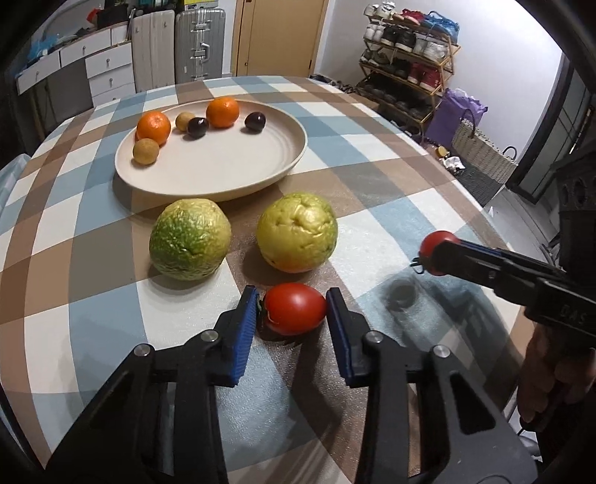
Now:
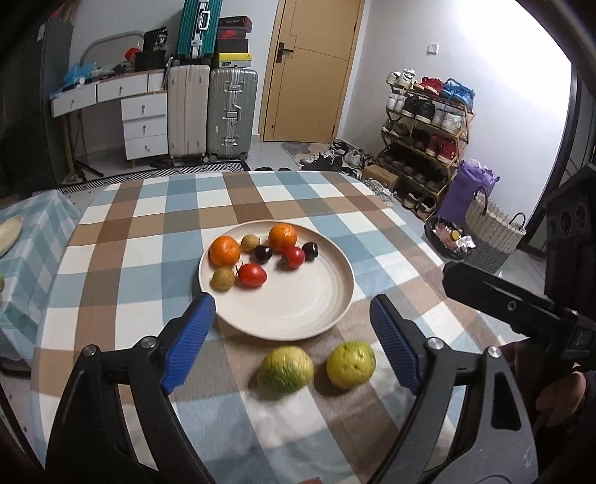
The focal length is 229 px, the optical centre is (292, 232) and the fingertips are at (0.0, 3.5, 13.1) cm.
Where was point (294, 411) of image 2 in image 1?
[204, 306]
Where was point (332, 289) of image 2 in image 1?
[280, 153]
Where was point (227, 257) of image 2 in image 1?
[152, 129]
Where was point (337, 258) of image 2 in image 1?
[286, 124]
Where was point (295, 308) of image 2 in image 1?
[227, 171]
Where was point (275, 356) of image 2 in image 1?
[168, 208]
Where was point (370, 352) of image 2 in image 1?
[330, 205]
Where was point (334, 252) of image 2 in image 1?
[282, 118]
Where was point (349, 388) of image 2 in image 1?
[300, 273]
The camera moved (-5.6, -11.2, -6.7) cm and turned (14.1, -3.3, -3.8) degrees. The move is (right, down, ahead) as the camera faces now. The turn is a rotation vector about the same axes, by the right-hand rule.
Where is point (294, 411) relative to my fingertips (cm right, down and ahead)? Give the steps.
Same point in image 1: (204, 306)
Lens distortion: too large to triangulate
Estimated depth ≈ 19.4 cm
Right of the camera ≈ 0.3 cm
Down from the camera ≈ 19.5 cm
Offset = (right, down, depth) − fingertips = (0.3, 19.5, 19.4) − (0.0, 3.5, 13.1) = (0.3, 16.0, 6.3) cm
Between the fingers? no
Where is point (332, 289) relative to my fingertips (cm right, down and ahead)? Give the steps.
Same point in image 1: (280, 153)
Lens distortion: small
With the camera's turn undone = (280, 153) rotated by (-14.1, 3.3, 3.8) degrees = (297, 212)
Parallax in y = 212 − 289 = -77 px
Pixels from centre = 212 − 232 = -20 px
Depth = (focal length × move down − pixels from centre × move ahead) / parallax = (229 × (-11.2) − (-20) × (-6.7)) / (-77) = (-2564.8 − 134) / (-77) = -2698.8 / (-77) = 35.0 cm
Right of the camera ≈ 6.4 cm
Down from the camera ≈ 8.8 cm
Offset = (right, down, depth) − fingertips = (6.4, 8.8, 35.0) − (0.0, 3.5, 13.1) = (6.4, 5.3, 21.9) cm
Between the fingers? no
